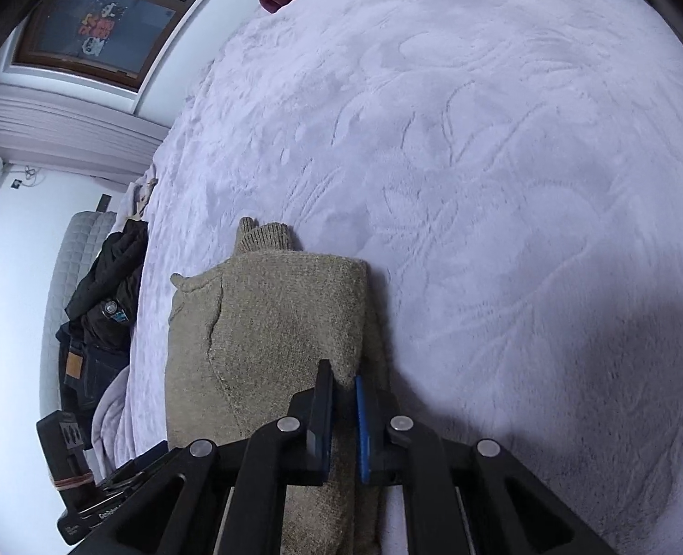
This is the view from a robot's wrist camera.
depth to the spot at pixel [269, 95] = 0.233 m
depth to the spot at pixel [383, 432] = 0.076 m
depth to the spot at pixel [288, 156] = 0.191 m
